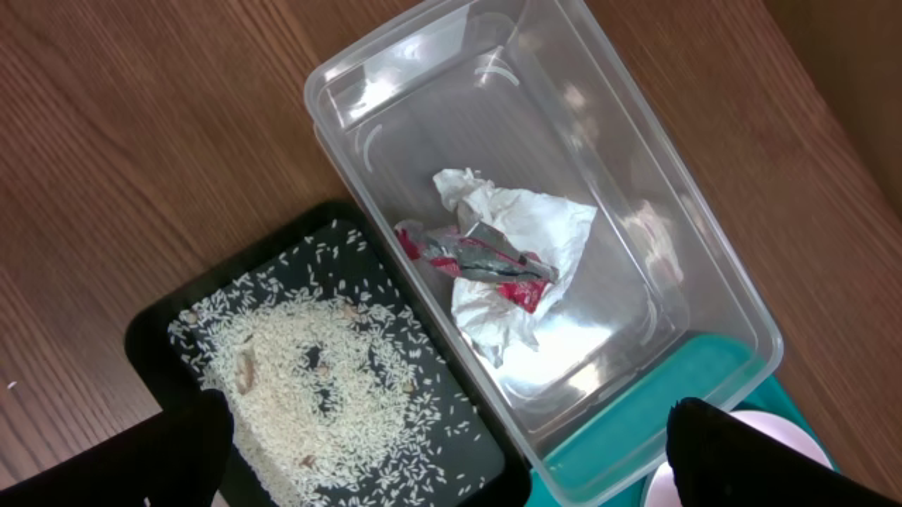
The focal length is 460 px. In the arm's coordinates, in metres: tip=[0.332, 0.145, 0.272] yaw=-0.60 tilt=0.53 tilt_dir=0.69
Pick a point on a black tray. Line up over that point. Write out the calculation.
Black tray: at (155, 351)
Spot straight below the gripper: (395, 312)
Gap right in the image: about -0.179 m
Gap up in the image: about -0.029 m
Image right, in the arm's axes = (cos(yaw), sin(yaw)) = (cos(-0.60), sin(-0.60)) = (0.825, -0.565)
Image up, in the arm's axes = (-sin(yaw), cos(yaw)) = (0.565, 0.825)
Move = gap right * image right + gap up * image up = -0.179 * (0.825, -0.565) + (-0.029) * (0.565, 0.825) = (-0.164, 0.077) m
Target = tip + move = (0.332, 0.145) + (-0.164, 0.077) = (0.168, 0.222) m
Length of the move = sqrt((-0.164)^2 + 0.077^2) = 0.181 m
Lined up before the move (within 0.02 m)? 0.181 >= 0.02, so no
